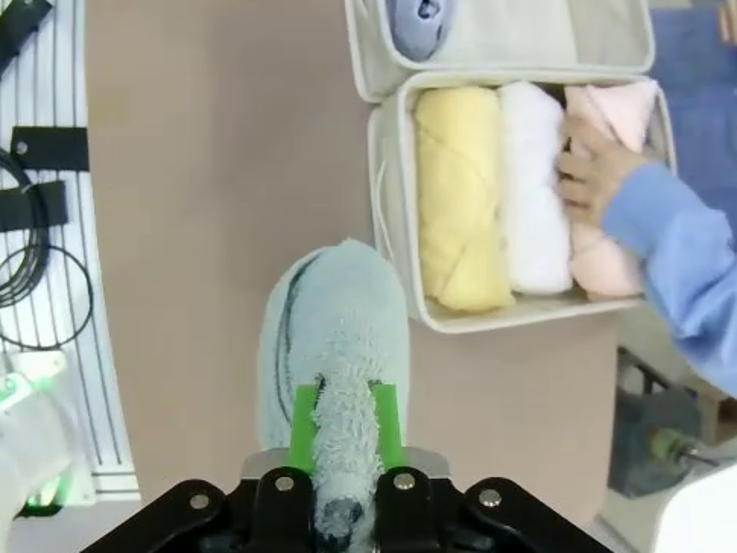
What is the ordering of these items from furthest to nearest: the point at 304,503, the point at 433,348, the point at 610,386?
the point at 610,386
the point at 433,348
the point at 304,503

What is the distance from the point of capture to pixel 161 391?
0.56 meters

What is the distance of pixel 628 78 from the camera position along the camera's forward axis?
46.5 centimetres

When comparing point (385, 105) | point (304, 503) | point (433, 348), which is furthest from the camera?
point (433, 348)

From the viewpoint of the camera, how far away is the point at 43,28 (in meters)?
0.62

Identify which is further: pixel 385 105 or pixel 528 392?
pixel 528 392

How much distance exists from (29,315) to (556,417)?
71.5 centimetres

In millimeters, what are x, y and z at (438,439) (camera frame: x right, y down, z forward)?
(83, 191, 623)

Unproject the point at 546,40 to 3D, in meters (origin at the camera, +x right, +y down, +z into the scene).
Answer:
(0.211, -0.274, 0.582)

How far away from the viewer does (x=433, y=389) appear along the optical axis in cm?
61.4

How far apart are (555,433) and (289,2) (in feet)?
1.96

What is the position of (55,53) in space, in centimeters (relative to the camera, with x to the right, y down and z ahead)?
(-42.7, -30.8, 62.9)

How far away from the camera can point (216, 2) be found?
524 mm

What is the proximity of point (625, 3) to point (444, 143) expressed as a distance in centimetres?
26.2

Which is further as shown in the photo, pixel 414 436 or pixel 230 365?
pixel 414 436

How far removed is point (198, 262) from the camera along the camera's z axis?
555 mm

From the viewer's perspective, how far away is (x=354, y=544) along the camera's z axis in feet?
0.33

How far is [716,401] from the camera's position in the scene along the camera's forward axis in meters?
1.57

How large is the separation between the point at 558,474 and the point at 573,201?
0.37 meters

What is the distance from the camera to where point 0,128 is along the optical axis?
2.045 ft

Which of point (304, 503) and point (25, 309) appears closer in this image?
point (304, 503)

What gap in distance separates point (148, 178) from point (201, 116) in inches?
3.37

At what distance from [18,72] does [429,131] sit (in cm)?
57.1
